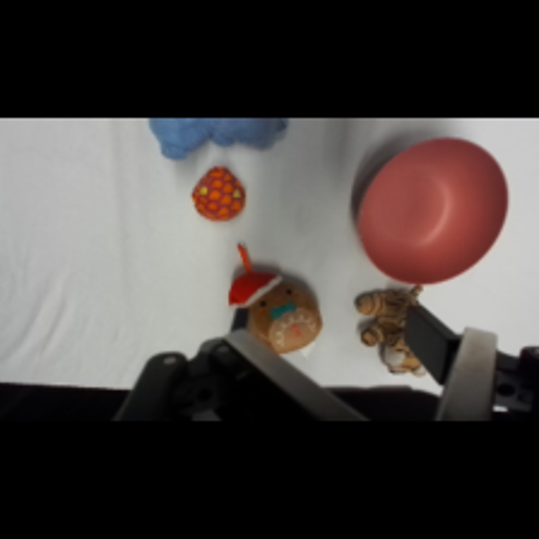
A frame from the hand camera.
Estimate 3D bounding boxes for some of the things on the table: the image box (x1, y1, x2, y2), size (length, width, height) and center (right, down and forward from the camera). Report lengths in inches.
gingerbread plush toy: [229, 245, 322, 356]; [5.7, 3.2, 3.3]; [0.1, 1.8, 15.9] in
red bowl: [359, 140, 508, 284]; [6.5, 6.2, 2.5]; [7.9, -2.7, 14.8] in

